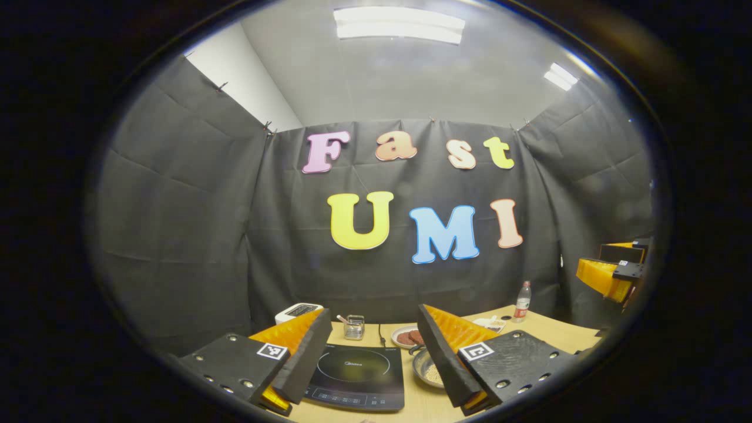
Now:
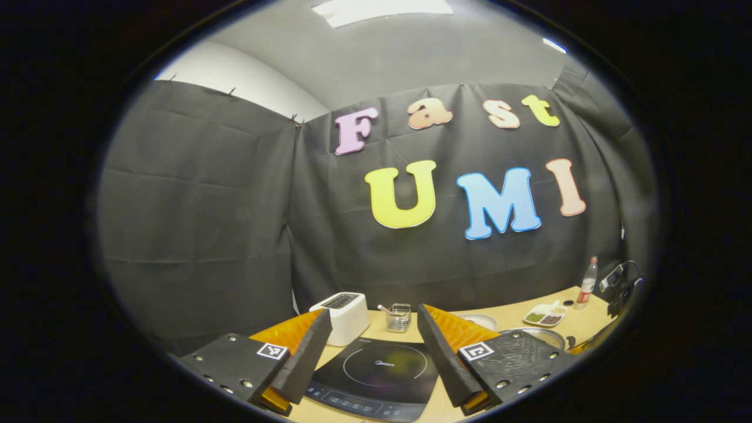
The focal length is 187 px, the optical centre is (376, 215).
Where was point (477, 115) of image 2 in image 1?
[439, 153]
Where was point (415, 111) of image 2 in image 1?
[383, 142]
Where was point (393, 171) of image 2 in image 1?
[355, 198]
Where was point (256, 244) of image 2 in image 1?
[217, 250]
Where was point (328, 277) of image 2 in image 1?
[283, 287]
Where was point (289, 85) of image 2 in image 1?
[271, 88]
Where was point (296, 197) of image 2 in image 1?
[258, 208]
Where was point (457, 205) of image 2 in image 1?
[407, 234]
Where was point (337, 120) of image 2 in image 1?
[310, 137]
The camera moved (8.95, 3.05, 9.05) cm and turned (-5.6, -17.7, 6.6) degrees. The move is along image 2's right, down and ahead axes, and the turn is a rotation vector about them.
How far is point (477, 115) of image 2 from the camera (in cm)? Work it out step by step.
In image 1: (439, 153)
Lens distortion: too large to triangulate
Depth ≈ 77.8 cm
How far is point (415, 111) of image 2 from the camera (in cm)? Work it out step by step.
In image 1: (383, 142)
Lens distortion: too large to triangulate
Depth ≈ 93.7 cm
